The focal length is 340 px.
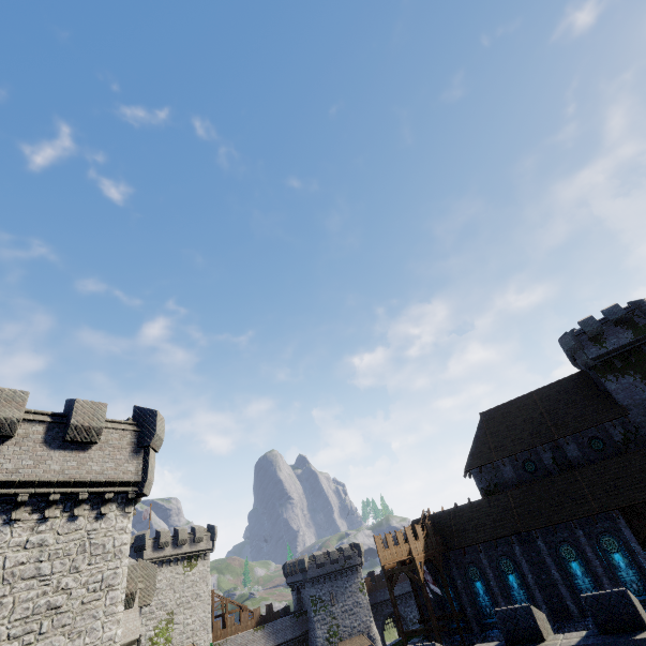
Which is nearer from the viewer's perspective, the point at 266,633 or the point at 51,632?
the point at 51,632

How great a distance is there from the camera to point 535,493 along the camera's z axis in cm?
3020

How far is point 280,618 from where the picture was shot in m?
52.5

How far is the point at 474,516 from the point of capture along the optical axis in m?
32.4

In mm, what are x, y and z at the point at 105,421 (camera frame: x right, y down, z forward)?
(-10348, 4711, 16679)

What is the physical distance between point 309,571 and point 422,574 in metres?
36.1

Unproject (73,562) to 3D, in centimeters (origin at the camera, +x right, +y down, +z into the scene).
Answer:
(-959, 925, 1357)

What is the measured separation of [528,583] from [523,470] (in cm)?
895

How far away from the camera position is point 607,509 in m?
25.8

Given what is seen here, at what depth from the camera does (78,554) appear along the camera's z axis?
13814 millimetres

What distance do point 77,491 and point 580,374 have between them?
41.9 m

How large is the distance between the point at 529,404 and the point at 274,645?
4875cm

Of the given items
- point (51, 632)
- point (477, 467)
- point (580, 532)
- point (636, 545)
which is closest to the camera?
point (51, 632)

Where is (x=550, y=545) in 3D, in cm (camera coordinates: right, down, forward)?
(1851, 1811, 2769)

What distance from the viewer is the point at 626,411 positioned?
29211mm

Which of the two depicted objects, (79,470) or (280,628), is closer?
(79,470)

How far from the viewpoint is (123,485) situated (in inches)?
627

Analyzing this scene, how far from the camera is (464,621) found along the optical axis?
97.6 feet

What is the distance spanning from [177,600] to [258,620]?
46.6 feet

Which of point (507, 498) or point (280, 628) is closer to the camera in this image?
point (507, 498)

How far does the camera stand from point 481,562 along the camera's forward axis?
30.3 meters

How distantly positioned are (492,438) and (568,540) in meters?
10.6

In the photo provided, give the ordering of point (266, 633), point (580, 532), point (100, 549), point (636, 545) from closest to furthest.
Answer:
1. point (100, 549)
2. point (636, 545)
3. point (580, 532)
4. point (266, 633)
